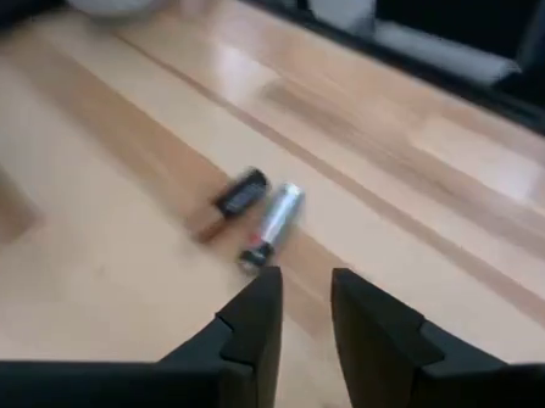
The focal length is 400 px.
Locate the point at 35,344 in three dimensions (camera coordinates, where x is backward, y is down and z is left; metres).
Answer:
(-0.176, 0.064, 0.108)

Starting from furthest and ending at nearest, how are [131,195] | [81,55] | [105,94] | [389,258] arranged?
[81,55]
[105,94]
[131,195]
[389,258]

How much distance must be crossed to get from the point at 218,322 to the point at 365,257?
0.449ft

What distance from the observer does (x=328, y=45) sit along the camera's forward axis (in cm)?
31.2

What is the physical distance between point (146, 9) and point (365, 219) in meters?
0.25

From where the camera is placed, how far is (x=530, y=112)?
24.4 centimetres

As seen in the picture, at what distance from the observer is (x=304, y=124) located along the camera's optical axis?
25.8cm

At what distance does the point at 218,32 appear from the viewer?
0.33 metres

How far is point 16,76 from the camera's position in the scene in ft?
1.02

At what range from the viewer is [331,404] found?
156mm

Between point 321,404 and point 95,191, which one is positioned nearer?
point 321,404

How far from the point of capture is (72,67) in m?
0.31

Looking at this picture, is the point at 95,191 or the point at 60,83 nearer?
the point at 95,191

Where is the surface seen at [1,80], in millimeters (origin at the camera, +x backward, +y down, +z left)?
(-307, -96, 212)

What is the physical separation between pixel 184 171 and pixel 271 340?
0.18m

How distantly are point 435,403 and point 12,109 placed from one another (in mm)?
329

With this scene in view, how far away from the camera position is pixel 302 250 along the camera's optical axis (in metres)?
0.20

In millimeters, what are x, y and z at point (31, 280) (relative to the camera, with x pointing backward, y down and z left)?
(-197, 39, 123)

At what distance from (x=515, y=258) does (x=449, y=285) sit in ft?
0.12

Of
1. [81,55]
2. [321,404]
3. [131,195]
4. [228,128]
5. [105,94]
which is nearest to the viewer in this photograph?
[321,404]

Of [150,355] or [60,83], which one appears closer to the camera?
[150,355]

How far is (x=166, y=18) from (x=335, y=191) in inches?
9.55

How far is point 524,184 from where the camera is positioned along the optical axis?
21.9 cm
